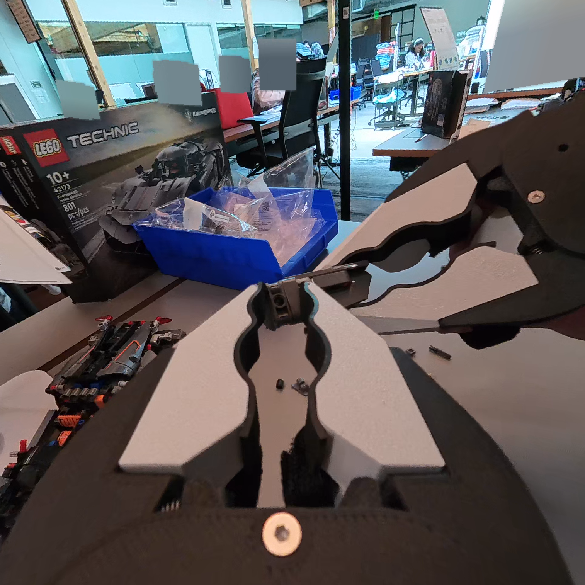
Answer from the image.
the small dark grey Lego connector located at 279,306 distance from lens - 15 centimeters
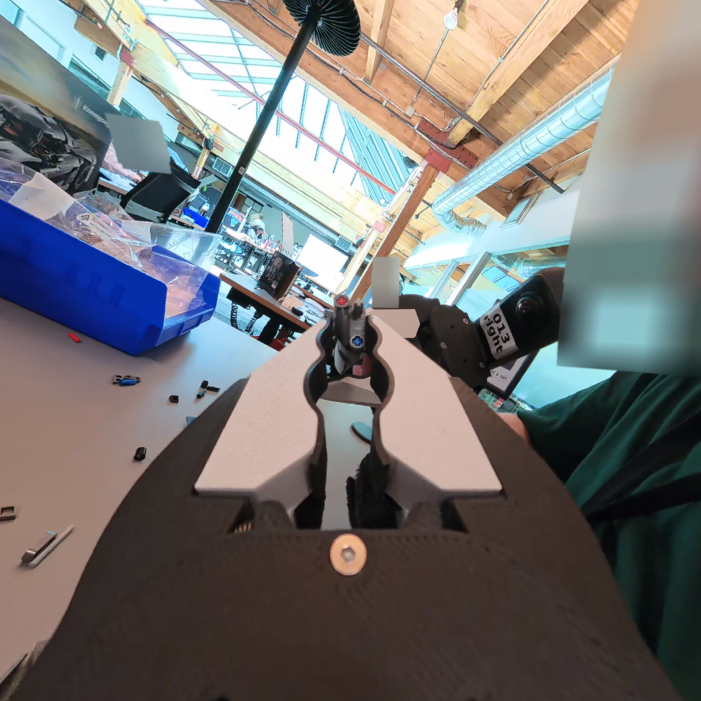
the blue bin located at 114,299 distance from lens - 33 centimeters
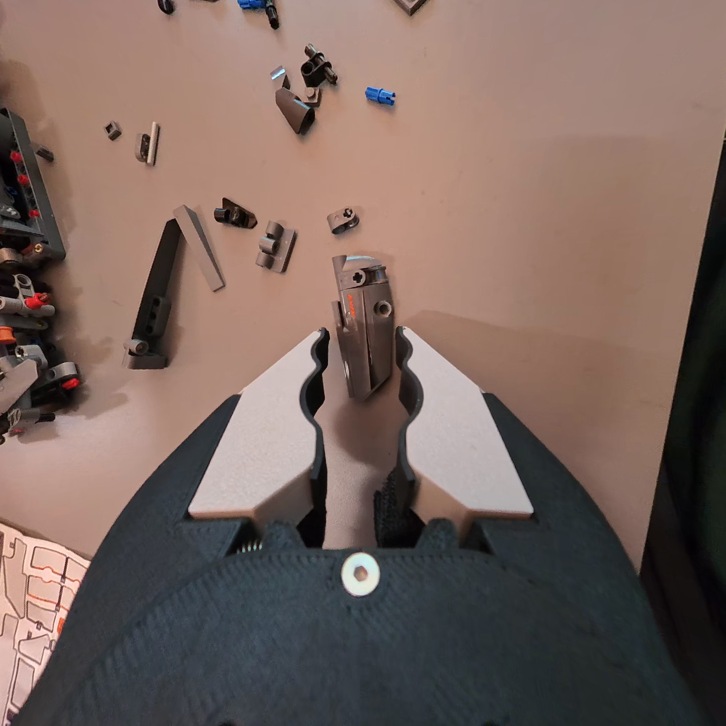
the long black beam located at 151,298 distance from lens - 17 centimeters
